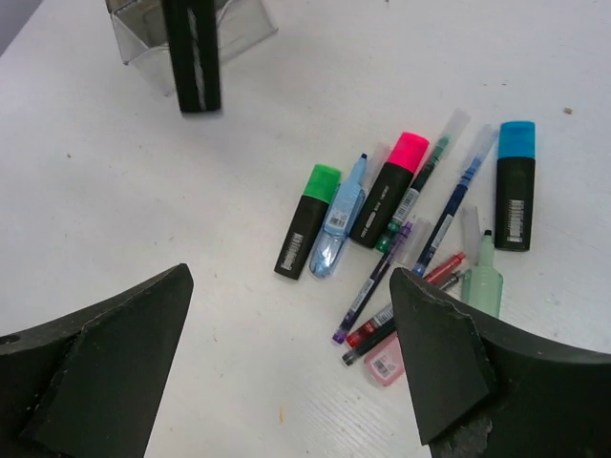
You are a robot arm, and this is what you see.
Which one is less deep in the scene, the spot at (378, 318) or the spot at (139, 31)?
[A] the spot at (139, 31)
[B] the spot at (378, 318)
B
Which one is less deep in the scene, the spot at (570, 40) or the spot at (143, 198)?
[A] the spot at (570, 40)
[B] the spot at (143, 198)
A
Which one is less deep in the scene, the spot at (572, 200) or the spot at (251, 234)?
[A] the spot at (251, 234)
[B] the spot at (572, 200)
B
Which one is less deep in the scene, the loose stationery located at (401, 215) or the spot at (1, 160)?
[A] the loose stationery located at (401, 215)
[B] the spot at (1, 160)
A
